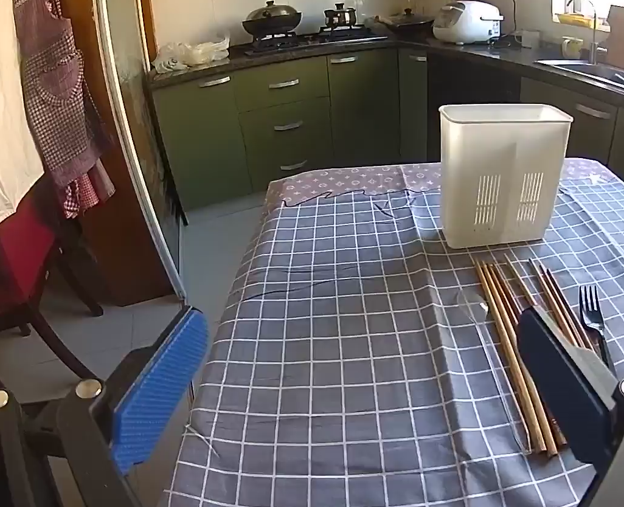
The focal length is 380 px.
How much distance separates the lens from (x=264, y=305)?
1.279ft

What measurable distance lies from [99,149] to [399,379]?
3.937ft

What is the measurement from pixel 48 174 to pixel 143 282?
59.3 cm

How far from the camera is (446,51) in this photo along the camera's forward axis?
1.330m

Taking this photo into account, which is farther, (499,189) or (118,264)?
(118,264)

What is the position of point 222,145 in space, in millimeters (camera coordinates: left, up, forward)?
(454, 521, 1767)

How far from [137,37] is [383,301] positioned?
1.768 meters

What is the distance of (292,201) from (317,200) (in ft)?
0.122

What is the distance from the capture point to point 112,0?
3.281 ft

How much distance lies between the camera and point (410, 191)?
0.536m

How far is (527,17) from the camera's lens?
4.396ft

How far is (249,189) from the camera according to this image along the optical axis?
6.411 ft

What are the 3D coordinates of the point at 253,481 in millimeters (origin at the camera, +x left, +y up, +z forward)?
(47, -168, 236)

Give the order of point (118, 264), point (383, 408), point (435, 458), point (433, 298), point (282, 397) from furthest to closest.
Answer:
point (118, 264) → point (433, 298) → point (282, 397) → point (383, 408) → point (435, 458)

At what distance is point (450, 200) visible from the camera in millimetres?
379

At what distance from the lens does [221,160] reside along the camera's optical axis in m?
1.814

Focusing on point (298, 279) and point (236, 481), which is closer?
point (236, 481)

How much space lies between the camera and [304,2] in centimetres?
188.5

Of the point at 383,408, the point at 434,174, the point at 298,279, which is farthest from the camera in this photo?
the point at 434,174

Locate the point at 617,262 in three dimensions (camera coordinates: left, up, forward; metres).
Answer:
(-0.354, -0.023, 0.333)

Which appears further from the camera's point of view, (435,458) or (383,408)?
(383,408)

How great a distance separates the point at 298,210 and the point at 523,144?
319mm

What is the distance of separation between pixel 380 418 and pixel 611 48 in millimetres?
1597
